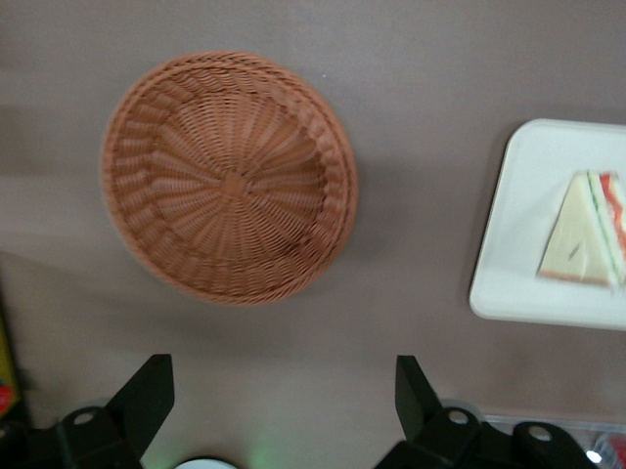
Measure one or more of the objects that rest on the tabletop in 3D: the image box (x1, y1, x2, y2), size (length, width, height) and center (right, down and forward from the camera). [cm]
1. brown wicker basket: [102, 52, 357, 305], [28.1, 27.9, 6.0], [-9.4, -5.7, 45.6] cm

